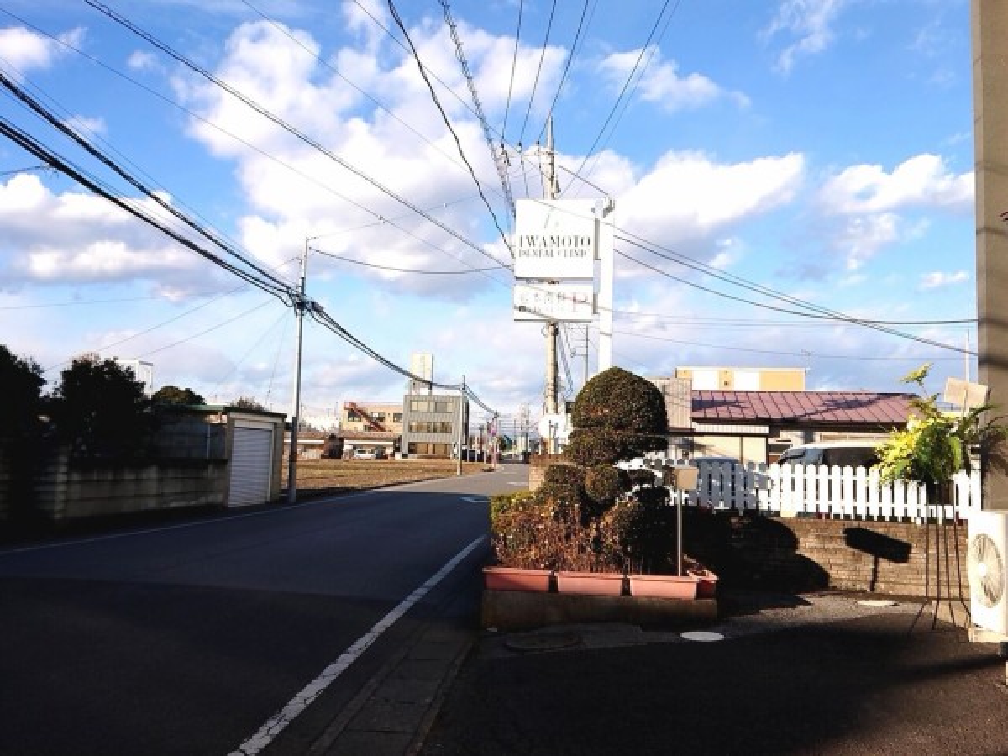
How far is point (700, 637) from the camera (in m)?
7.570
